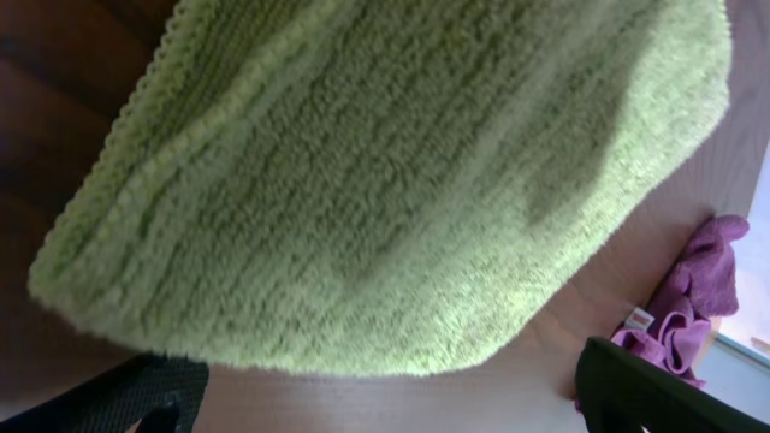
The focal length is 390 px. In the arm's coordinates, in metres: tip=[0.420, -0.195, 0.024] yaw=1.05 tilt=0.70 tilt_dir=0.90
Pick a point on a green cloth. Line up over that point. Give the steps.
Green cloth: pixel (380, 160)
Where the gripper would land: (368, 341)
Error right in the image: about 0.004 m
Error up in the image: about 0.048 m
Image right, in the arm's axes = (cos(yaw), sin(yaw)) = (cos(1.05), sin(1.05)) = (0.498, 0.867)
Image up, in the arm's axes = (-sin(yaw), cos(yaw)) = (-0.867, 0.498)
Move = error right * image right + error up * image up = 0.004 * (0.498, 0.867) + 0.048 * (-0.867, 0.498) = (-0.040, 0.027) m
Goal = tip + move = (0.420, -0.195) + (-0.040, 0.027) = (0.380, -0.168) m
Length of the move = sqrt((-0.040)^2 + 0.027^2) = 0.048 m
Lined up before moving (within 0.02 m)? 0.048 >= 0.02, so no
